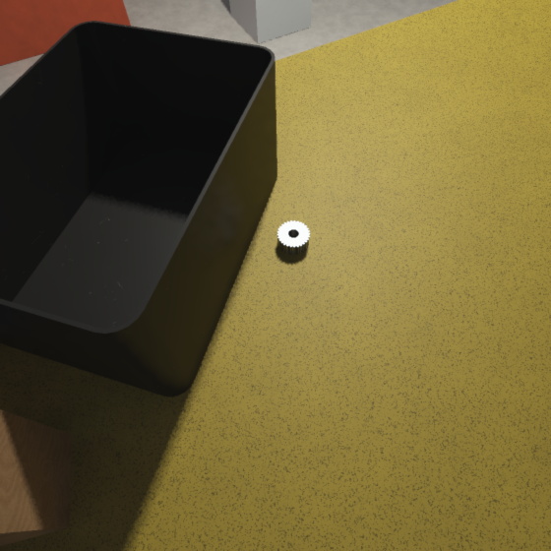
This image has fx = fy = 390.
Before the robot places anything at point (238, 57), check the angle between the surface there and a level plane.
90 deg

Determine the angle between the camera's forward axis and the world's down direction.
31 deg

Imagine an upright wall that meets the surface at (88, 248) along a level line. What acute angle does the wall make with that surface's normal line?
0 deg

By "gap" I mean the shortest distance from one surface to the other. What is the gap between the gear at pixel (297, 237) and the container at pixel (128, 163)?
2.7cm

